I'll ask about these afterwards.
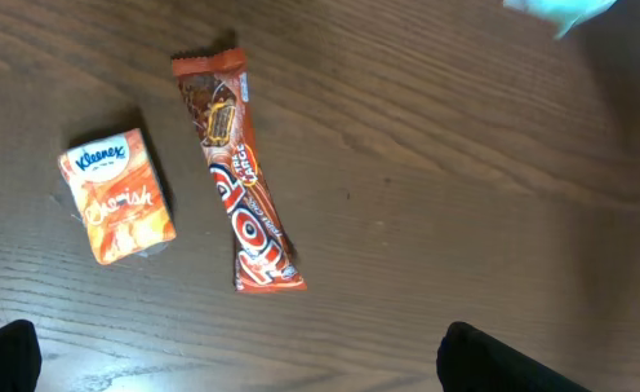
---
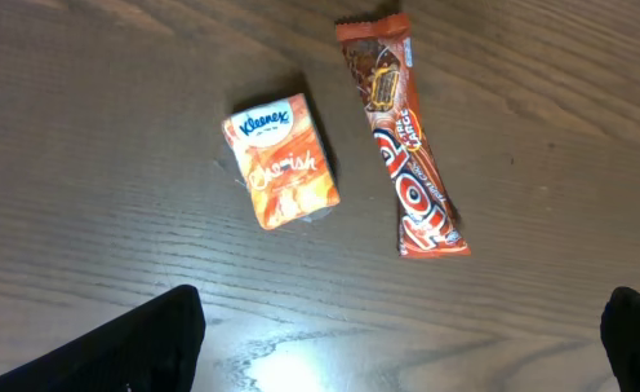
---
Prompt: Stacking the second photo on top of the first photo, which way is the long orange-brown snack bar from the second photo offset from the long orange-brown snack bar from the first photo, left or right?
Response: Right.

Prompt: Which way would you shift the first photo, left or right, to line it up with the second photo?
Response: Right.

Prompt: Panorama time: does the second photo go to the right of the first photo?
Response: No.

